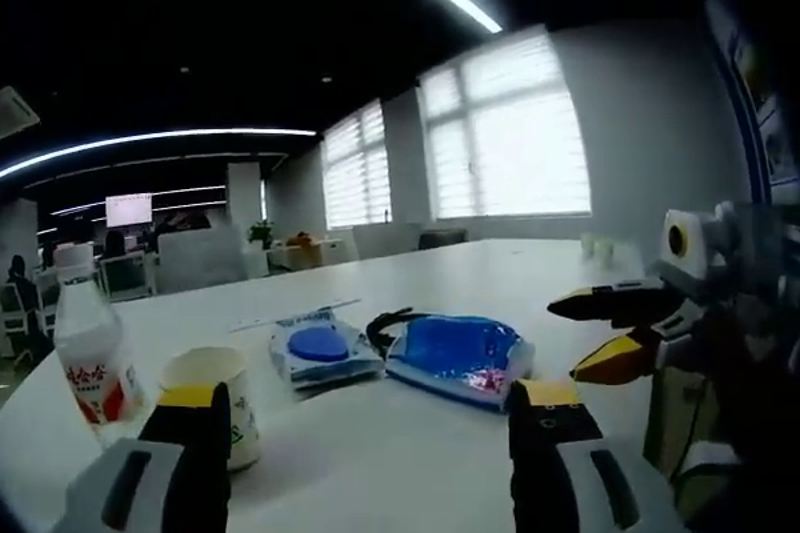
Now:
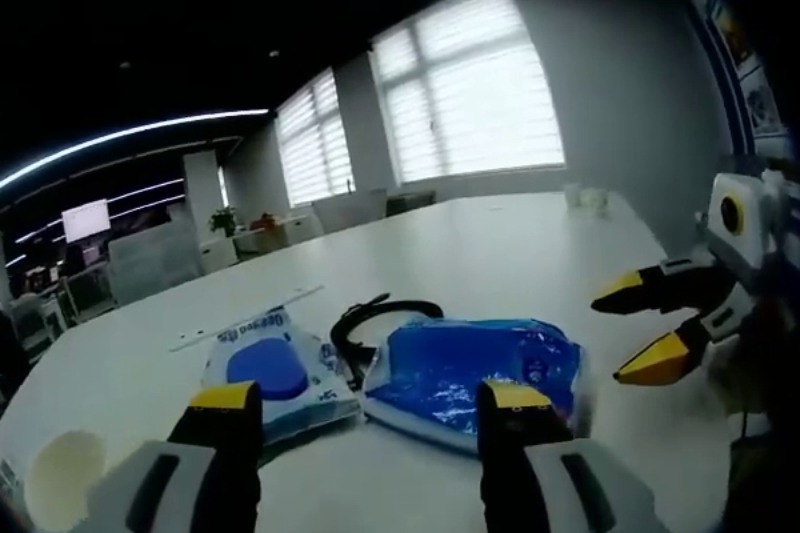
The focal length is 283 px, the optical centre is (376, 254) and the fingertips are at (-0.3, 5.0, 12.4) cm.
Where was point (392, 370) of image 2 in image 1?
[407, 346]
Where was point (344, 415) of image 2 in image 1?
[374, 368]
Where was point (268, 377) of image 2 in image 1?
[320, 348]
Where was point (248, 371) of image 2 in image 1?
[304, 344]
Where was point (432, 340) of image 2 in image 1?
[434, 327]
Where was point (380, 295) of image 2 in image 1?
[404, 308]
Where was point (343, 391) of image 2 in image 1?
[374, 357]
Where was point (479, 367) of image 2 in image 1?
[459, 344]
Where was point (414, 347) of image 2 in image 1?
[423, 331]
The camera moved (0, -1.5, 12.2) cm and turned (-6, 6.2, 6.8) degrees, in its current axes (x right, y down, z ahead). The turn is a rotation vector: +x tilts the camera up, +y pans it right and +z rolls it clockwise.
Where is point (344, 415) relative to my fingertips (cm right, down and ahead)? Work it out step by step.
In image 1: (374, 368)
Lens distortion: too large to triangulate
Depth ~ 16.9 cm
Right of the camera ~ -2.2 cm
Down from the camera ~ 10.9 cm
Offset = (right, down, depth) - fingertips = (-2.2, 10.9, 16.9) - (-0.3, 5.0, 12.4) = (-1.9, 5.9, 4.5) cm
Would the fingertips close on that exact spot? no
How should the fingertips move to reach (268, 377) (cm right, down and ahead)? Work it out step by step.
In image 1: (320, 348)
Lens distortion: too large to triangulate
Depth ~ 21.5 cm
Right of the camera ~ -9.3 cm
Down from the camera ~ 10.6 cm
Offset = (right, down, depth) - fingertips = (-9.3, 10.6, 21.5) - (-0.3, 5.0, 12.4) = (-9.0, 5.6, 9.1) cm
Would the fingertips close on that exact spot? no
